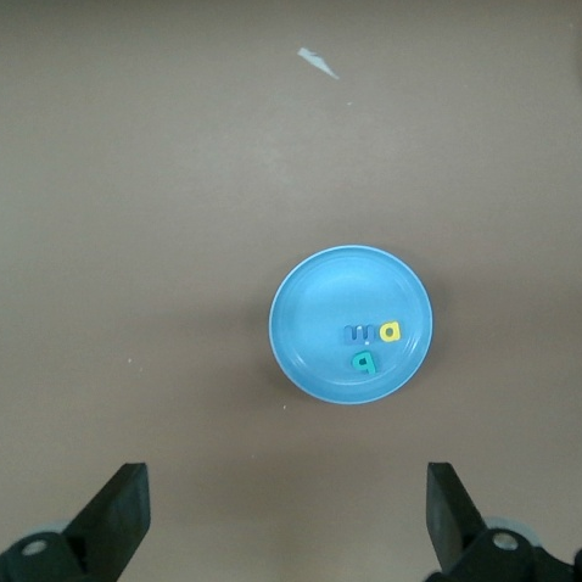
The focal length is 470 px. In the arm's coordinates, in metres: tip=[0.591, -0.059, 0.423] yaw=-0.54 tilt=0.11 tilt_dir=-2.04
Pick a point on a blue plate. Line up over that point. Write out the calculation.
Blue plate: at (351, 324)
Spot straight below the gripper: (307, 277)
Gap right in the picture ≈ 0.053 m
Gap up in the picture ≈ -0.061 m
Picture right, in the arm's axes = (cos(yaw), sin(yaw)) = (cos(-0.54), sin(-0.54)) = (0.858, -0.514)
Picture up, in the arm's axes = (-sin(yaw), cos(yaw)) = (0.514, 0.858)
Move = gap right · picture right + gap up · picture up = 0.053 · (0.858, -0.514) + (-0.061) · (0.514, 0.858) = (0.014, -0.080) m
New position = tip + move = (0.591, -0.059) + (0.014, -0.080) = (0.605, -0.139) m
Distance to move = √(0.014² + (-0.080)²) = 0.081 m
Lined up already (within 0.02 m)? 0.081 ≥ 0.02, so no
